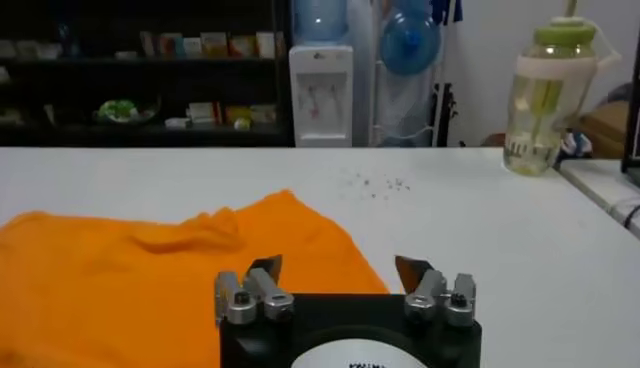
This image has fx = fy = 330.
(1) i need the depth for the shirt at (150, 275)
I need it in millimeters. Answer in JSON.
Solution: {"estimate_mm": 378}
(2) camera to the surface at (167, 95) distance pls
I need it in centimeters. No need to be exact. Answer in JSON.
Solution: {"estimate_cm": 203}
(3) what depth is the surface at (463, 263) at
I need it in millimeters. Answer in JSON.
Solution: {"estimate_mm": 382}
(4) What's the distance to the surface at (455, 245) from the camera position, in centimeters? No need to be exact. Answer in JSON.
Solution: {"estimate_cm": 41}
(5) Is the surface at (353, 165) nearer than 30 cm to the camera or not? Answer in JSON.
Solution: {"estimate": false}
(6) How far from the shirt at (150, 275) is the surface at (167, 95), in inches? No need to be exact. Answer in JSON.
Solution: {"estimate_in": 76}
